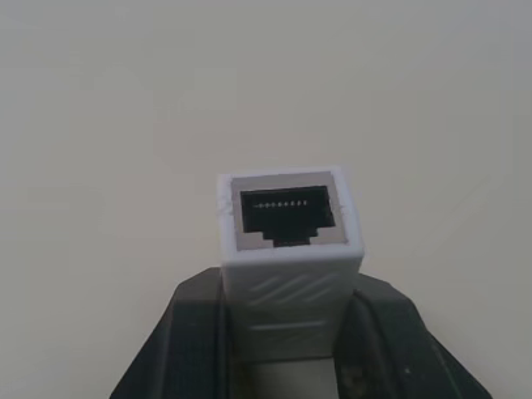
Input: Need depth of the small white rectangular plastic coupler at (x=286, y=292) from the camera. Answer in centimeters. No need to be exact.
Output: I'd estimate 8 cm.
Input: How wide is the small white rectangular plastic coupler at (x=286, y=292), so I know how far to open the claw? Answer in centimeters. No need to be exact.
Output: roughly 2 cm
